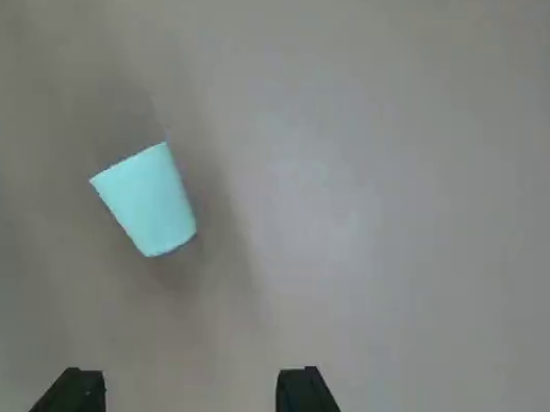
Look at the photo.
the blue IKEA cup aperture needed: 6 centimetres
